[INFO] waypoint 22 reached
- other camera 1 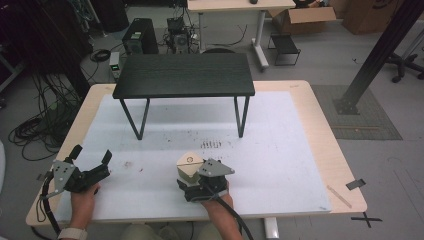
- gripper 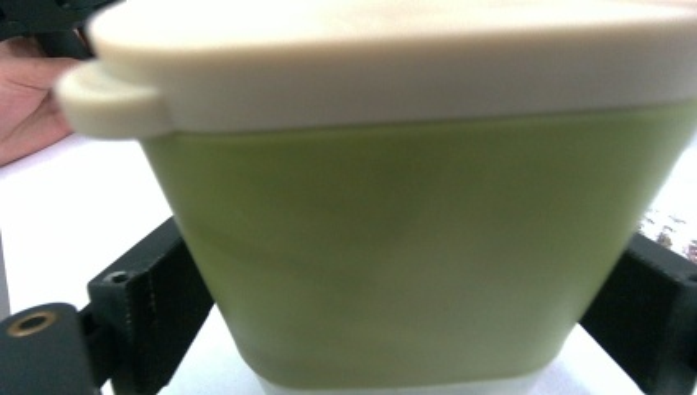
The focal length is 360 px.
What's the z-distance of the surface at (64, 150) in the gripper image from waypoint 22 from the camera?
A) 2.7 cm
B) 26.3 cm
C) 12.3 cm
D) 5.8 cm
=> B)
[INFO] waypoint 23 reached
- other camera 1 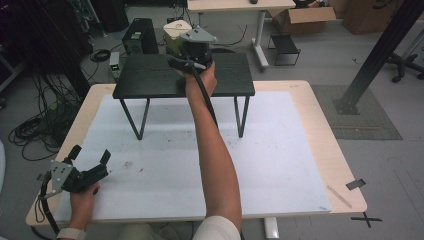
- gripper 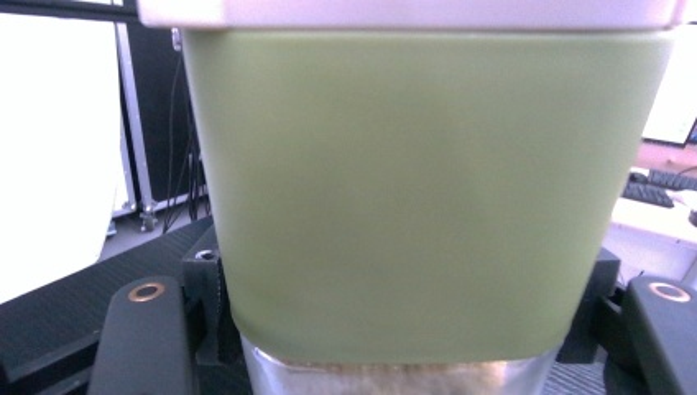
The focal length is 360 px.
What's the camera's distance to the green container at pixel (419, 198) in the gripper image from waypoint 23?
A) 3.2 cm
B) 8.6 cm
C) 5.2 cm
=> C)
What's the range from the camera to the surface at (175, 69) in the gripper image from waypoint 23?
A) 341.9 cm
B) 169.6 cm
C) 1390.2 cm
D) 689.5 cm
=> B)
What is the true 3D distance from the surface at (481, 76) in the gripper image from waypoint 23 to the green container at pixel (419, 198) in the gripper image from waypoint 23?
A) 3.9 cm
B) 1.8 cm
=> B)
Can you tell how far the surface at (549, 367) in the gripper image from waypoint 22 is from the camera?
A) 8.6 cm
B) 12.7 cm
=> B)
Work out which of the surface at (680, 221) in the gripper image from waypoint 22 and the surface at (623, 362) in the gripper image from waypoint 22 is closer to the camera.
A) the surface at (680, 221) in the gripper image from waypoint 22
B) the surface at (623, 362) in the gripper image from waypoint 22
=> B)
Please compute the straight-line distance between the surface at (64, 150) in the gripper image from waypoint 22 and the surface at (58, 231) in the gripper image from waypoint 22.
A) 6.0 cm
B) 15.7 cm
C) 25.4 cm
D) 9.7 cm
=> D)
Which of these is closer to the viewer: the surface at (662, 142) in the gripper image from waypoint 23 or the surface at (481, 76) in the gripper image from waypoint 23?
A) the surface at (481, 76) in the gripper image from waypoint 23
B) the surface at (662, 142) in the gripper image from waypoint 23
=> A)
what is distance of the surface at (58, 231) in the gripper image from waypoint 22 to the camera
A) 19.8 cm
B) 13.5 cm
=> A)
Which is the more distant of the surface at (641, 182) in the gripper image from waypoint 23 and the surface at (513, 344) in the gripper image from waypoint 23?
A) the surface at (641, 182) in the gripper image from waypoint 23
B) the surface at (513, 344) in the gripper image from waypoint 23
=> A)
